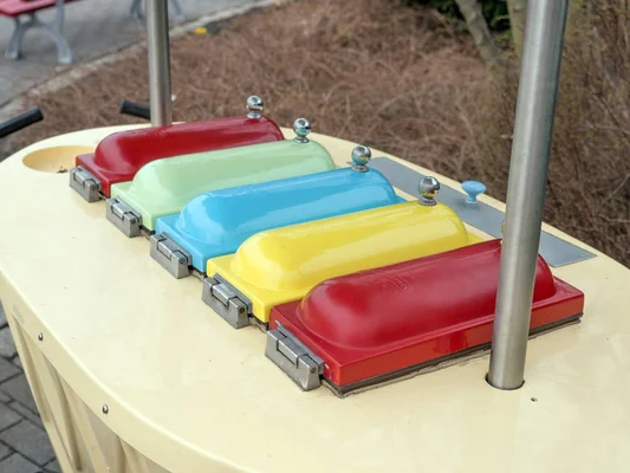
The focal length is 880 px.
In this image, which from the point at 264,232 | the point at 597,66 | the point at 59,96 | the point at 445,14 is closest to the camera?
the point at 264,232

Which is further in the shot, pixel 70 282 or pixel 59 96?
pixel 59 96

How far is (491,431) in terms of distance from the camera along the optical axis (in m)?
1.14

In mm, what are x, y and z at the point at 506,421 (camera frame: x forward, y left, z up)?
(1159, -252, -244)

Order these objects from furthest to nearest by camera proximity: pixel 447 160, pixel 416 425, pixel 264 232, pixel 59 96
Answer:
1. pixel 59 96
2. pixel 447 160
3. pixel 264 232
4. pixel 416 425

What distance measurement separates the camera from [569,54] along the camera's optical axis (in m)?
3.24

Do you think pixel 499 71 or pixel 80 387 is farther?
pixel 499 71

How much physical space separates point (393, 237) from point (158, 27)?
794mm

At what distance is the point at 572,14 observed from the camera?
3.42 m

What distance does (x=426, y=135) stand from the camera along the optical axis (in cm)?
409

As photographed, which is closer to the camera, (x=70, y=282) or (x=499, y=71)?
(x=70, y=282)

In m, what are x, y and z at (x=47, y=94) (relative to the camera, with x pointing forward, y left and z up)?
(5.14, 1.55, 0.82)

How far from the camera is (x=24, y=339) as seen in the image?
5.84 feet

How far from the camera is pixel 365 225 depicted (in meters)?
1.49

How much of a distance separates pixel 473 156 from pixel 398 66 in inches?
70.3

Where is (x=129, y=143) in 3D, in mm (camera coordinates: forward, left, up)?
(1869, 391, 196)

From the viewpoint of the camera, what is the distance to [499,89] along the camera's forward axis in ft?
12.0

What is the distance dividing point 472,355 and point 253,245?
0.38 metres

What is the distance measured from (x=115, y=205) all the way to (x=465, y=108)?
9.37ft

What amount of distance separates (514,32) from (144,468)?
3233 millimetres

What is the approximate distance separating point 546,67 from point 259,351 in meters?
0.59

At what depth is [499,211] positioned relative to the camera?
6.04ft

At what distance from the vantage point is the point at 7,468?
238 centimetres
